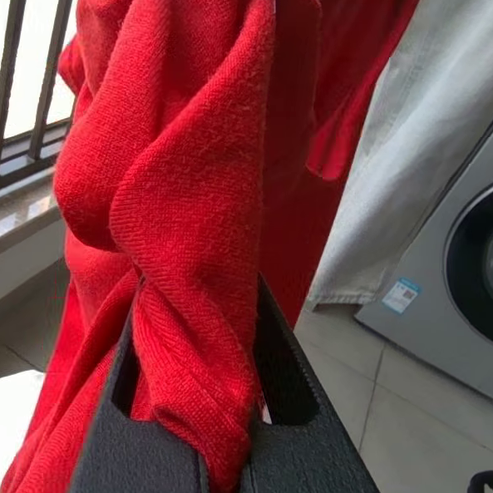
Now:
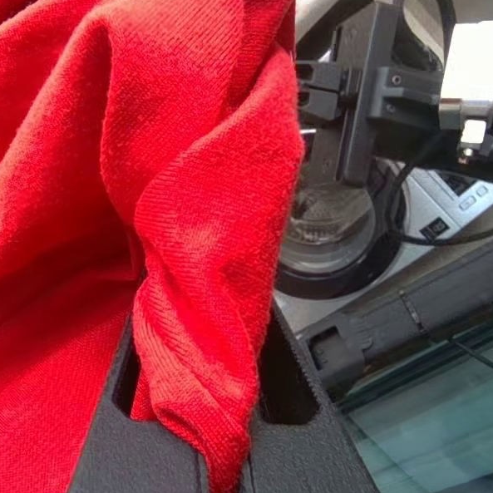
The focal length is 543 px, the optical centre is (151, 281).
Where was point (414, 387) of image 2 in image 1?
out of view
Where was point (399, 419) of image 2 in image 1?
out of view
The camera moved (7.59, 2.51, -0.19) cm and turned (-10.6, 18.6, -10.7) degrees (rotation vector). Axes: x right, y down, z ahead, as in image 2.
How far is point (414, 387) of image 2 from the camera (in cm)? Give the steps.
In image 1: out of view, so can't triangulate
Estimated depth: about 166.9 cm
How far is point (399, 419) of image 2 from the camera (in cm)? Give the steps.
In image 1: out of view, so can't triangulate
Estimated depth: about 164.6 cm
